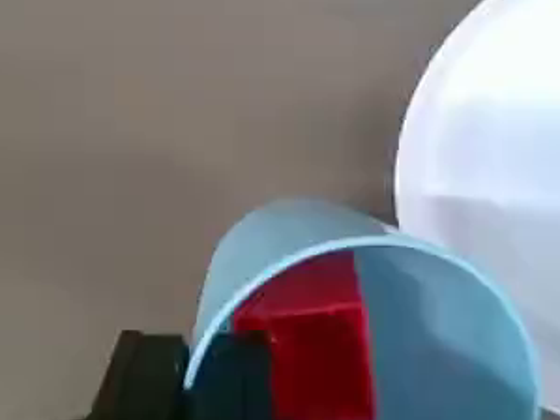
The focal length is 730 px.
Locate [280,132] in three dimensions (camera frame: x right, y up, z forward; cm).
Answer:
(0.0, 3.3, 30.5)

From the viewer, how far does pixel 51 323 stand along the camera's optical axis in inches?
14.97

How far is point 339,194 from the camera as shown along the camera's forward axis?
306 millimetres

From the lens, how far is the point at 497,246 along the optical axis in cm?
28.5

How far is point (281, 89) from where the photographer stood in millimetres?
299

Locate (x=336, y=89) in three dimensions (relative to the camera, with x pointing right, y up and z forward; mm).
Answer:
(23, 49, 291)

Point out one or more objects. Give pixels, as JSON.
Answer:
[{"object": "red block", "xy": [313, 342]}, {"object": "blue IKEA cup", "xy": [384, 342]}]

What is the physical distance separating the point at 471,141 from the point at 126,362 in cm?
18.2

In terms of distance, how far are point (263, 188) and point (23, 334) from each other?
0.168 m

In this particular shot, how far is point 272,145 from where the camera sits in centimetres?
30.8

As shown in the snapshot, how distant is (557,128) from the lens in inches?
10.37

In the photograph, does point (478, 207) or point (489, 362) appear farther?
point (478, 207)

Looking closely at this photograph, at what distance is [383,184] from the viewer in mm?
298

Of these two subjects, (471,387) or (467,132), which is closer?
(471,387)

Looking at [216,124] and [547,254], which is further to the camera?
[216,124]

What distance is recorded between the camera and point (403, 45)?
0.277 m

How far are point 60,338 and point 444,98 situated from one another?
236 millimetres

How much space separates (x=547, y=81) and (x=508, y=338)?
0.136m
